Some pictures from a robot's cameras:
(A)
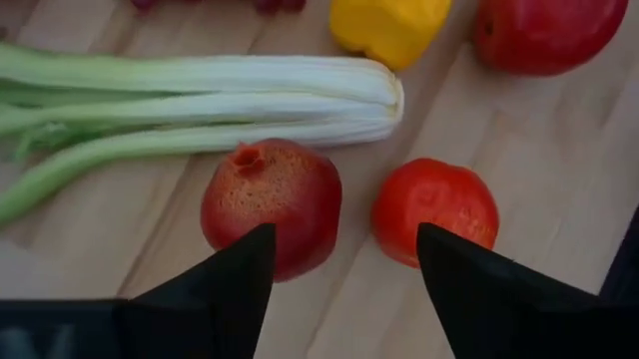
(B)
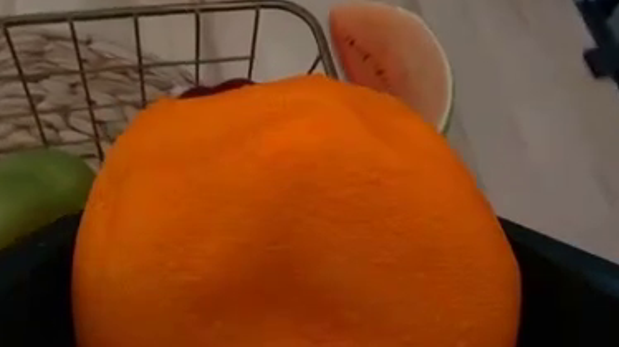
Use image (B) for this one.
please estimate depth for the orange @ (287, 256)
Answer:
3 in
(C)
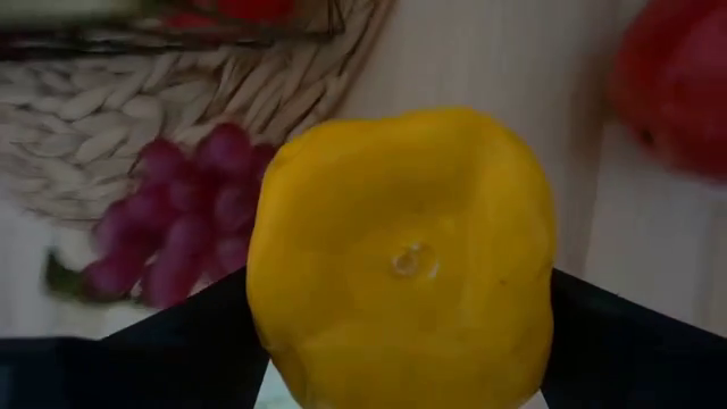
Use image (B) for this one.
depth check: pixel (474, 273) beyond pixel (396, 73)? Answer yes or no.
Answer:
No
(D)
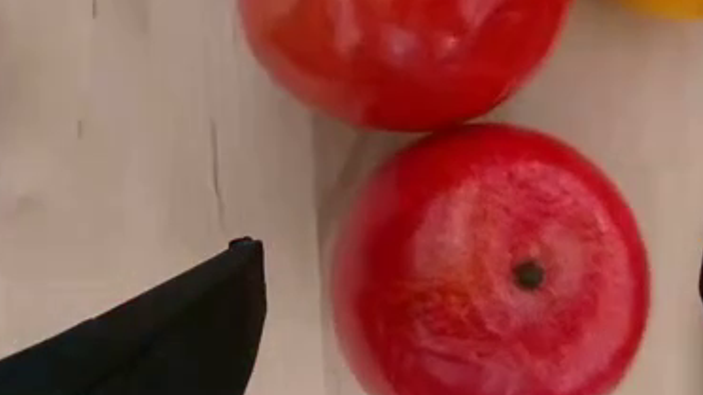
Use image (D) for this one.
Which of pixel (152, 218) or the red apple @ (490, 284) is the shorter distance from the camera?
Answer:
The red apple @ (490, 284)
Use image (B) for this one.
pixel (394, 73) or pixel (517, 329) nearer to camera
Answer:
Pixel (517, 329)
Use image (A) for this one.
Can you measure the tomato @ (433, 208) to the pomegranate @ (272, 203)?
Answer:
3 in
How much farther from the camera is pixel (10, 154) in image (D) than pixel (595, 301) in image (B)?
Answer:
4 in
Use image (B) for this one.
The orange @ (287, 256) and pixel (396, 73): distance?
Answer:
13 in
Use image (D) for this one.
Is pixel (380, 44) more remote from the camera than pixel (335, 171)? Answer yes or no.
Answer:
No
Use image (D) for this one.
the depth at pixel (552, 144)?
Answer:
5 in
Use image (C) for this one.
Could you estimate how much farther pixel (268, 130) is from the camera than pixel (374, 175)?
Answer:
4 in
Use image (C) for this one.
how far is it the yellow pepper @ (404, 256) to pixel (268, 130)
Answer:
5 in
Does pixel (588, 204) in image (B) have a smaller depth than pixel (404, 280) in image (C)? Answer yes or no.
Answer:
No
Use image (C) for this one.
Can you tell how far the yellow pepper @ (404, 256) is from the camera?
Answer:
3 in
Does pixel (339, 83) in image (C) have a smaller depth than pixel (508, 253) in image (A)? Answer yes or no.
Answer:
Yes
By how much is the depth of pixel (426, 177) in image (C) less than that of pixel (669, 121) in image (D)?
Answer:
4 in
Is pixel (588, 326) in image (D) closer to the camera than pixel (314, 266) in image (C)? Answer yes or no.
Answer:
No
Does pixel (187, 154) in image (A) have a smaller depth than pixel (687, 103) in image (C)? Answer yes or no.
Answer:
No
